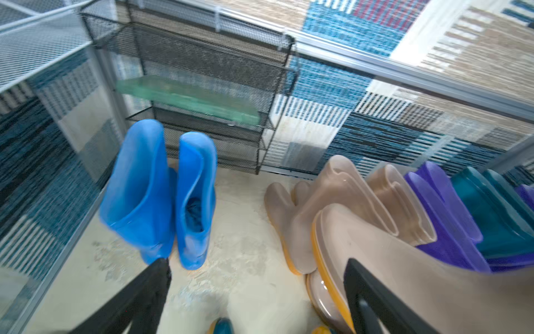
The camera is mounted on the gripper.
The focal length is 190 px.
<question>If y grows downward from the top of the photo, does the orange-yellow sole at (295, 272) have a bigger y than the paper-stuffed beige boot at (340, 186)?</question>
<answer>Yes</answer>
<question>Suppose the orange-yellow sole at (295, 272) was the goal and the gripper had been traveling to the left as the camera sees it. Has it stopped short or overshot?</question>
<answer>Overshot</answer>
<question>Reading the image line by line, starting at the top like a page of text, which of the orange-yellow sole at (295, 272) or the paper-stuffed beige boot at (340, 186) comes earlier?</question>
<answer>The paper-stuffed beige boot</answer>
